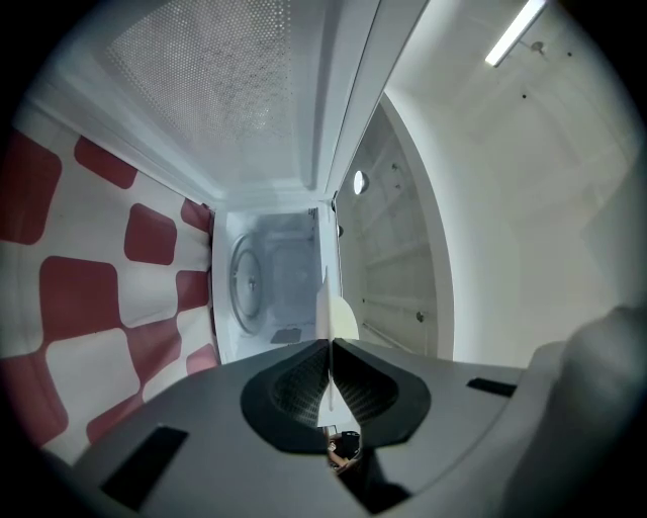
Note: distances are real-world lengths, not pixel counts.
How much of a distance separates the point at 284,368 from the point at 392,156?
4.12 m

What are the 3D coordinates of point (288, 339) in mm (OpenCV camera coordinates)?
(-89, 188, 344)

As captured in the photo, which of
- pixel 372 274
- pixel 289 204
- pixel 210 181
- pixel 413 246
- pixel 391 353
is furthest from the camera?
pixel 372 274

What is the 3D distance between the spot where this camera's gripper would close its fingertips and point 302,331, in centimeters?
33.8

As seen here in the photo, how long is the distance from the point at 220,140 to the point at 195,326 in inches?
10.73

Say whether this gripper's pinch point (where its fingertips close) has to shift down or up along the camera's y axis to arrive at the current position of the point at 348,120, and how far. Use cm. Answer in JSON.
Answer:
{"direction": "up", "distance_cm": 16.9}

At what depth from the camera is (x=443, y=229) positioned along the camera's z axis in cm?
115.0

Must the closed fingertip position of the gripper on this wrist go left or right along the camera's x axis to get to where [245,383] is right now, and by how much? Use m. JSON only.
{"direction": "left", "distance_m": 0.041}

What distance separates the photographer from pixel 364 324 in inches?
210.14

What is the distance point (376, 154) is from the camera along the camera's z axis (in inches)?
138.28

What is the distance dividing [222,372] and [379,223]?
4.43 m

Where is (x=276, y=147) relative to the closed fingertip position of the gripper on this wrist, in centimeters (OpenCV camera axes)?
(-6.0, -17.6, 2.6)

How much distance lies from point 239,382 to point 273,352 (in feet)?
0.11

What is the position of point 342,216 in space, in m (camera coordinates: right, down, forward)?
(0.598, -1.621, 5.217)

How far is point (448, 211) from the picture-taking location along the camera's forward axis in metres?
1.19

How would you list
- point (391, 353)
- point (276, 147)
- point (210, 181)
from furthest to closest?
1. point (210, 181)
2. point (276, 147)
3. point (391, 353)

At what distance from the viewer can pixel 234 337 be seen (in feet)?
0.82

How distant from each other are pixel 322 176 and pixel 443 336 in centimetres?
164.3

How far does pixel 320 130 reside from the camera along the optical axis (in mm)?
110

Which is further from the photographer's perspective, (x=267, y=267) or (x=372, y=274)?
(x=372, y=274)

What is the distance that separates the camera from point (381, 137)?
10.322 ft

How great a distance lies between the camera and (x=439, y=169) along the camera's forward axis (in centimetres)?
128.2

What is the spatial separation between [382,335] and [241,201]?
4.94 m

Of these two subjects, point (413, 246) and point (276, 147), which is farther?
point (413, 246)

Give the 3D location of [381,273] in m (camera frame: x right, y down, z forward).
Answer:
(1.604, 0.329, 4.190)

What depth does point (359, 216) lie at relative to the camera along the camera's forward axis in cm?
518.8

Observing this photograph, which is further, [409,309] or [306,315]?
[409,309]
